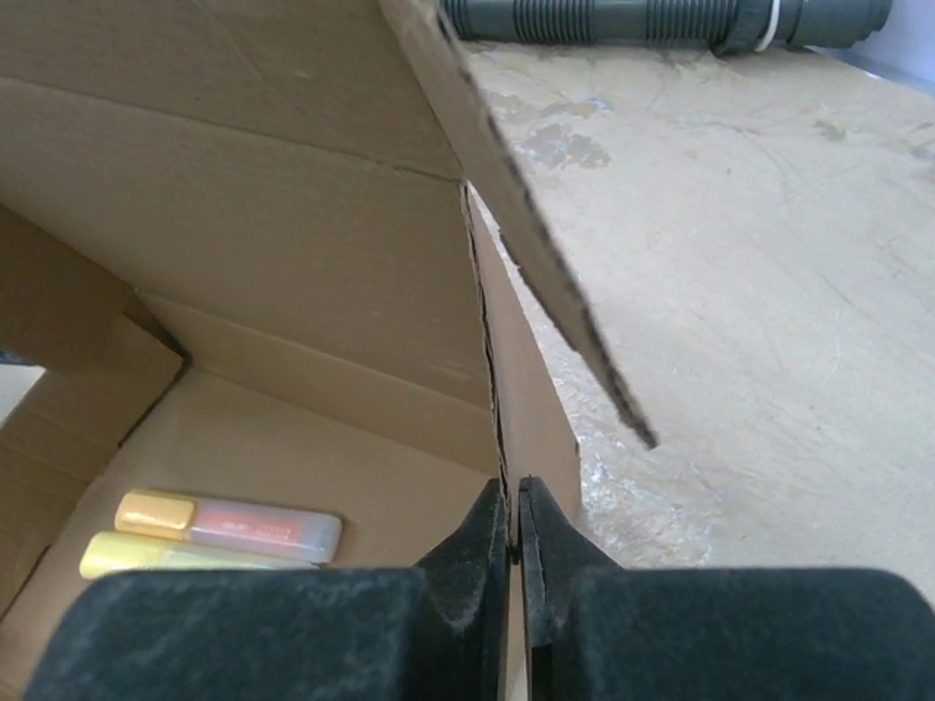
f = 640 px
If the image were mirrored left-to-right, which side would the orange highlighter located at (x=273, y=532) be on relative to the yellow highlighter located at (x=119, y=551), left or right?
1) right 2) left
2)
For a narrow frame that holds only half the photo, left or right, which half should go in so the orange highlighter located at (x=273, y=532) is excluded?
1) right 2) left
1)
